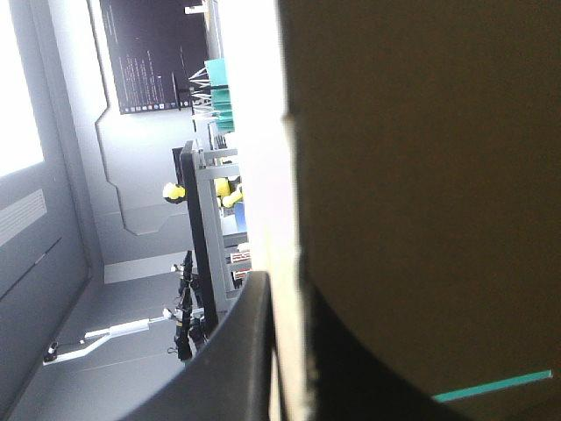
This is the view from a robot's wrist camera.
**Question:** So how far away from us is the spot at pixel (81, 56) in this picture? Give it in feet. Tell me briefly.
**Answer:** Close to 13.9 feet.

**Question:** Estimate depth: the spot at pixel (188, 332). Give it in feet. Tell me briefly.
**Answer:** Around 6.8 feet.

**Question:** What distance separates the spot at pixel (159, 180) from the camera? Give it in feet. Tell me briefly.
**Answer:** Somewhere near 15.1 feet.

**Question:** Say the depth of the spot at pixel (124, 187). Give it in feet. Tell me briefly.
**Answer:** Estimated at 15.2 feet.

